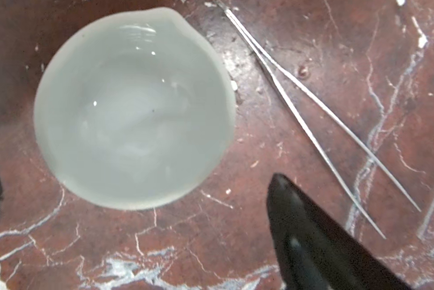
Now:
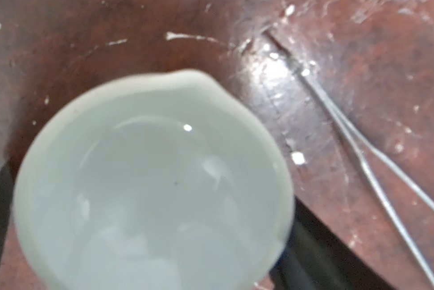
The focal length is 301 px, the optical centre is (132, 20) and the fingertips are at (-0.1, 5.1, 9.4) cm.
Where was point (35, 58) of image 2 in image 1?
[26, 13]
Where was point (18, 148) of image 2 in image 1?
[14, 89]
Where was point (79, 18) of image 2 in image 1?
out of view
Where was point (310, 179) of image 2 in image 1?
[242, 102]
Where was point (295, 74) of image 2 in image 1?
[224, 18]
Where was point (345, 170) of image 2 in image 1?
[267, 93]
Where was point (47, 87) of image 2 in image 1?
[37, 36]
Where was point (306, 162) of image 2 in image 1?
[238, 89]
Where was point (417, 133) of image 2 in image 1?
[316, 61]
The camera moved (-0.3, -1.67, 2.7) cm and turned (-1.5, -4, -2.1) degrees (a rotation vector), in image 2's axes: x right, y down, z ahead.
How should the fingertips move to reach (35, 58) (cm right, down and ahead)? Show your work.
In image 1: (26, 13)
Lens distortion: small
Corrected for the turn = (26, 13) rotated by (1.5, 4, 2.1) degrees = (49, 2)
Parallax in y = 2 - 58 = -56 px
Pixels from centre = 2 - 20 = -18 px
Depth = (focal length × move down - pixels from centre × move ahead) / parallax = (301 × (-1.67) - (-18) × 2.7) / (-56) = (-502.67 - (-48.6)) / (-56) = -454.07 / (-56) = 8.1 cm
Right of the camera = (x - centre x) × depth / focal length = (35 - 132) × 8.1 / 301 = -2.6 cm
Down from the camera = (y - centre y) × depth / focal length = (58 - 20) × 8.1 / 301 = 1.0 cm
Offset = (right, down, depth) - fingertips = (-2.6, 1.0, 8.1) - (-0.1, 5.1, 9.4) = (-2.5, -4.1, -1.3) cm
Would closing now pinch that exact spot? no
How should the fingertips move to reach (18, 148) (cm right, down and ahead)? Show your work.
In image 1: (14, 89)
Lens distortion: small
Corrected for the turn = (14, 89) rotated by (1.5, 4, 2.1) degrees = (36, 75)
Parallax in y = 75 - 148 = -73 px
Pixels from centre = 75 - 20 = 55 px
Depth = (focal length × move down - pixels from centre × move ahead) / parallax = (301 × (-1.67) - 55 × 2.7) / (-73) = (-502.67 - 148.5) / (-73) = -651.17 / (-73) = 8.9 cm
Right of the camera ≈ -3.4 cm
Down from the camera ≈ 3.5 cm
Offset = (right, down, depth) - fingertips = (-3.4, 3.5, 8.9) - (-0.1, 5.1, 9.4) = (-3.3, -1.6, -0.5) cm
Would closing now pinch that exact spot? maybe
